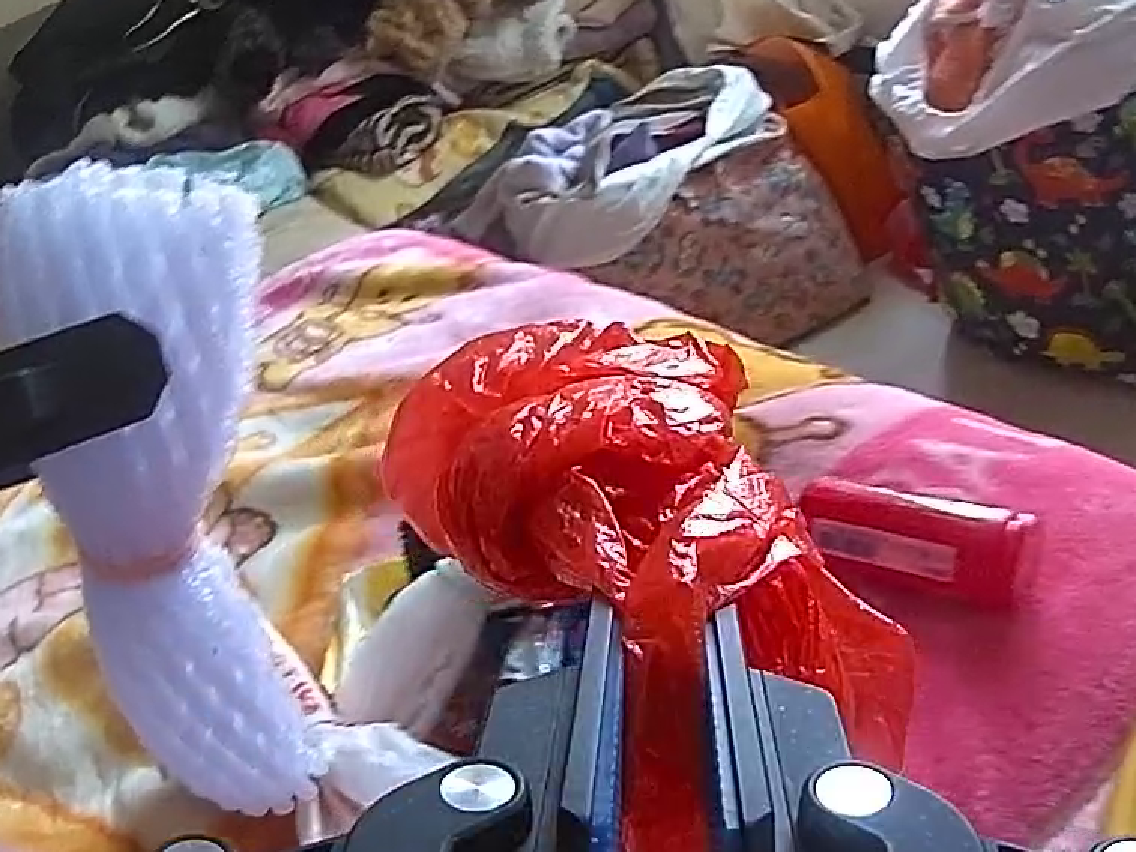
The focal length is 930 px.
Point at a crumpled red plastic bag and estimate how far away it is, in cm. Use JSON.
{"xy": [609, 478], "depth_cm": 13.4}
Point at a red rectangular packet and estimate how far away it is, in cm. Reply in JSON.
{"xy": [917, 543], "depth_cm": 30.6}
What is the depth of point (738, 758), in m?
0.086
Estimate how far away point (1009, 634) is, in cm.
28.6
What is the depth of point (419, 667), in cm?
29.0
